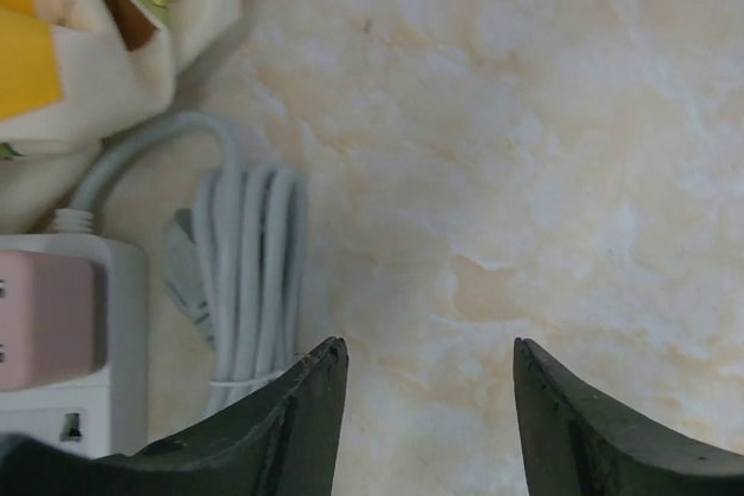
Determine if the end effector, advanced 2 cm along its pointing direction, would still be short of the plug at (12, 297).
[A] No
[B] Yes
A
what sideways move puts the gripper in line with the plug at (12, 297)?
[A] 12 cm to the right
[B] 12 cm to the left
B
